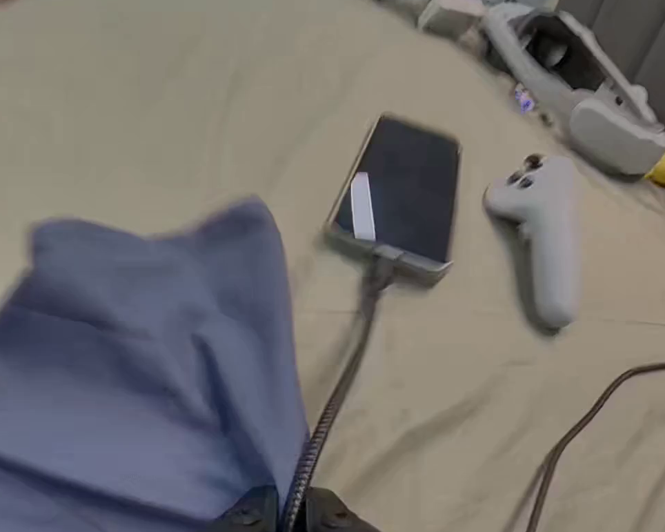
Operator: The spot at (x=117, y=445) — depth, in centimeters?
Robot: That's 12.0 cm.
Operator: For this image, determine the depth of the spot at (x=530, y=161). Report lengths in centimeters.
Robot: Around 26.3 cm.
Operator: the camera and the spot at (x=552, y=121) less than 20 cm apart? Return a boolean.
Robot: false
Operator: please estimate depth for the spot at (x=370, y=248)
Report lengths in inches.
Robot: Its depth is about 8.8 in.
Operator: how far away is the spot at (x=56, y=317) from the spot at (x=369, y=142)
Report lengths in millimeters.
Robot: It's about 235 mm.
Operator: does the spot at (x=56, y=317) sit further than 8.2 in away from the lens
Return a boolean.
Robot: false
